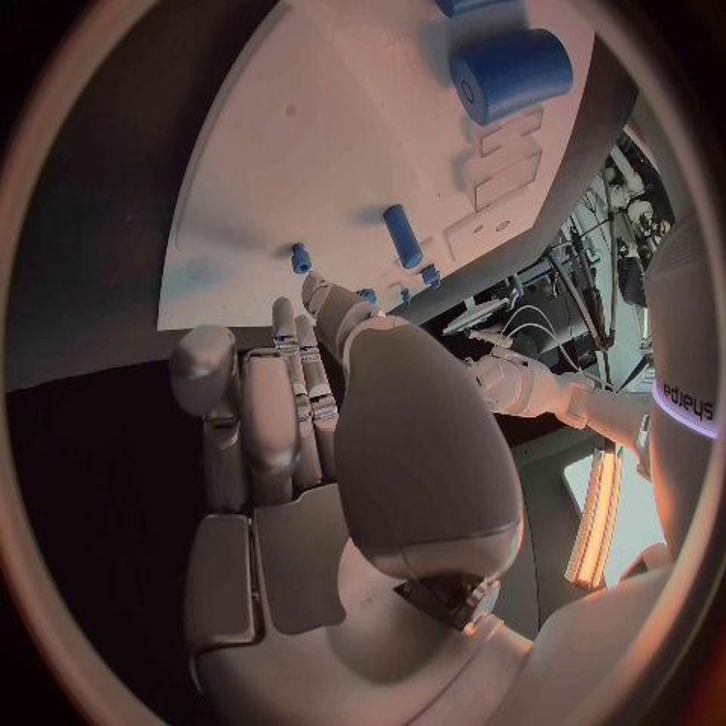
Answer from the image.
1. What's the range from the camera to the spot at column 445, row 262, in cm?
27 centimeters
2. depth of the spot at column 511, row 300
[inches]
48 inches
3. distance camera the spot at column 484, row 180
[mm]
115 millimeters
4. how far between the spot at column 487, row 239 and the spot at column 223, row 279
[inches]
13 inches
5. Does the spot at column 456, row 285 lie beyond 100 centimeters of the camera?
no
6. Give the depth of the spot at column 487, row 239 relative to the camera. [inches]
10 inches
